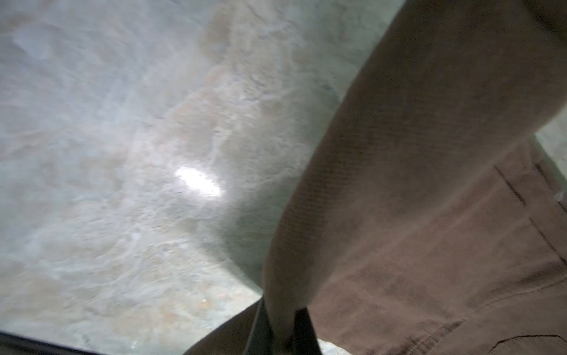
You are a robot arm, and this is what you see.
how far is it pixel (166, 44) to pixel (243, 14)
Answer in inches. 1.8 in
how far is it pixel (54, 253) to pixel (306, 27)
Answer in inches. 9.9 in
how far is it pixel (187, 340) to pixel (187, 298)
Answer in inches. 2.9 in
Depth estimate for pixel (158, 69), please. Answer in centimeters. 11.4 cm
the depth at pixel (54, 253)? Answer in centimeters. 16.6 cm
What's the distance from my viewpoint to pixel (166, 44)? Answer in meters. 0.110 m
